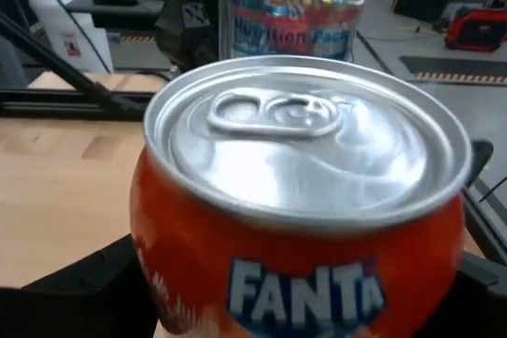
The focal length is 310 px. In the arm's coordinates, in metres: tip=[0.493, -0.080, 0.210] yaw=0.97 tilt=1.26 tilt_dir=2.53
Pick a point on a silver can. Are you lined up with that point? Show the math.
Silver can: pixel (300, 139)
Going straight down, the gripper lands at: (258, 316)
Gap right in the image: about -0.002 m
Gap up in the image: about -0.023 m, after correcting for the viewing angle (in raw pixels, the point is above the landing spot)
Image right, in the arm's axes = (cos(yaw), sin(yaw)) = (cos(0.97), sin(0.97)) = (0.565, 0.825)
Image up, in the arm's axes = (-sin(yaw), cos(yaw)) = (-0.825, 0.565)
Move = gap right * image right + gap up * image up = -0.002 * (0.565, 0.825) + (-0.023) * (-0.825, 0.565) = (0.018, -0.015) m
Target = tip + move = (0.493, -0.080) + (0.018, -0.015) = (0.511, -0.095) m
Distance to move = sqrt(0.018^2 + (-0.015)^2) = 0.023 m
Lined up (within 0.02 m)? 0.023 >= 0.02, so no
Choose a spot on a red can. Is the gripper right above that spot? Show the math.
Red can: pixel (324, 272)
Going straight down, the gripper lands at: (258, 316)
Gap right in the image: about 0.000 m
Gap up in the image: about -0.047 m, after correcting for the viewing angle (in raw pixels, the point is above the landing spot)
Image right, in the arm's axes = (cos(yaw), sin(yaw)) = (cos(0.97), sin(0.97)) = (0.565, 0.825)
Image up, in the arm's axes = (-sin(yaw), cos(yaw)) = (-0.825, 0.565)
Move = gap right * image right + gap up * image up = 0.000 * (0.565, 0.825) + (-0.047) * (-0.825, 0.565) = (0.039, -0.027) m
Target = tip + move = (0.493, -0.080) + (0.039, -0.027) = (0.532, -0.107) m
Distance to move = sqrt(0.039^2 + (-0.027)^2) = 0.047 m
Lined up (within 0.02 m)? 0.047 >= 0.02, so no
